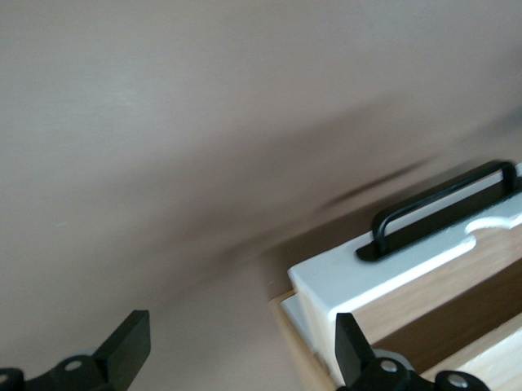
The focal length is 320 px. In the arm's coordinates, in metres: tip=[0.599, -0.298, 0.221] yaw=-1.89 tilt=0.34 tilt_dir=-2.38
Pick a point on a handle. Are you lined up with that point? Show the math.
Handle: at (453, 185)
Spot straight below the gripper: (196, 207)
Gap right in the picture: about 0.216 m
Gap up in the picture: about 0.040 m
Picture right, in the arm's axes = (cos(yaw), sin(yaw)) = (cos(-1.89), sin(-1.89)) = (-0.314, -0.949)
Picture up, in the arm's axes = (-sin(yaw), cos(yaw)) = (0.949, -0.314)
Move = gap right * picture right + gap up * picture up = 0.216 * (-0.314, -0.949) + 0.040 * (0.949, -0.314) = (-0.030, -0.218) m
Goal = tip + move = (0.599, -0.298) + (-0.030, -0.218) = (0.569, -0.516) m
Distance to move = sqrt((-0.030)^2 + (-0.218)^2) = 0.220 m
Lined up (within 0.02 m)? 0.220 >= 0.02, so no
